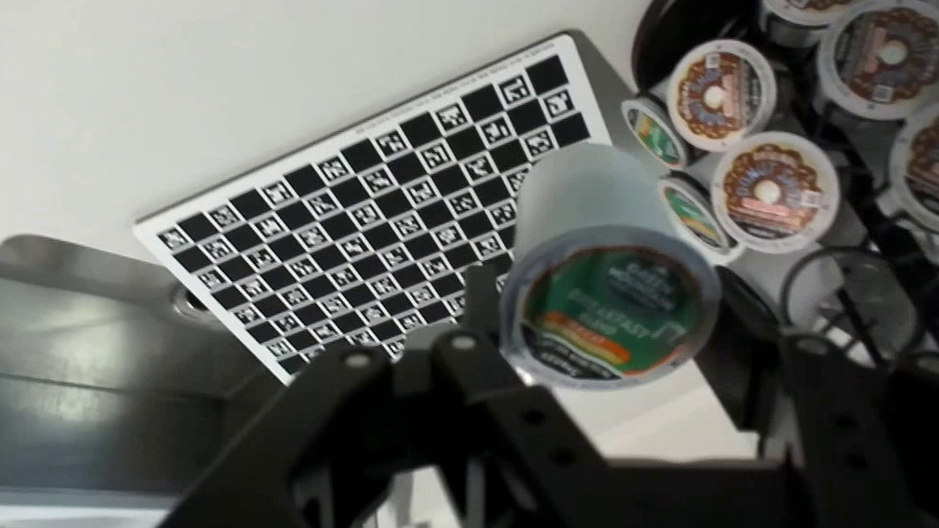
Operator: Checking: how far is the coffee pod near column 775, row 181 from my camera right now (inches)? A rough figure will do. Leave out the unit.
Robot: 11
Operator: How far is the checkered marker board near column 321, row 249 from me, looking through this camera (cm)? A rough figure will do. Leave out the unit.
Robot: 45
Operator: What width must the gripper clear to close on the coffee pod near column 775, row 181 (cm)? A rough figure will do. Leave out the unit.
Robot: 5
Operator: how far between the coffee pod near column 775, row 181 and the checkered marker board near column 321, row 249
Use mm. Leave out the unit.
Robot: 282
